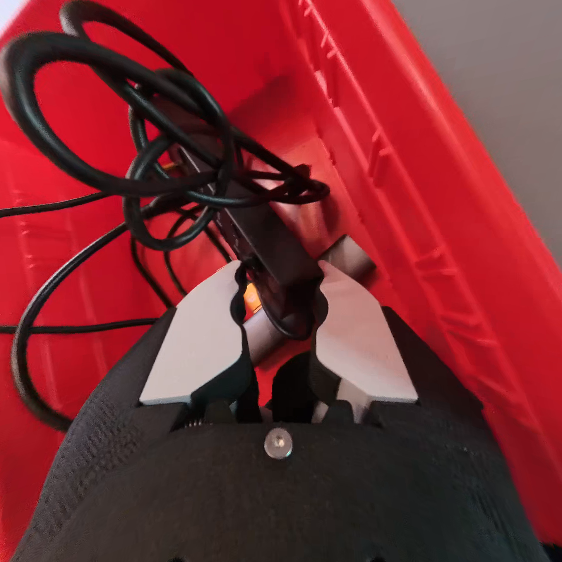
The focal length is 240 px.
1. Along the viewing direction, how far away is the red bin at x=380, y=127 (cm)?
Roughly 8.2 centimeters.
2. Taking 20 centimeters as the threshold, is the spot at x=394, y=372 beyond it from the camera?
No
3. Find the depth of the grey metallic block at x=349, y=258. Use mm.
About 144 millimeters from the camera.
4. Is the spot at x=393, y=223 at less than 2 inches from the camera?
No
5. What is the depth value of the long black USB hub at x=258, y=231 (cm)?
Depth: 10.4 centimeters.
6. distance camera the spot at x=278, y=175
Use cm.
It's about 12.0 centimeters away.
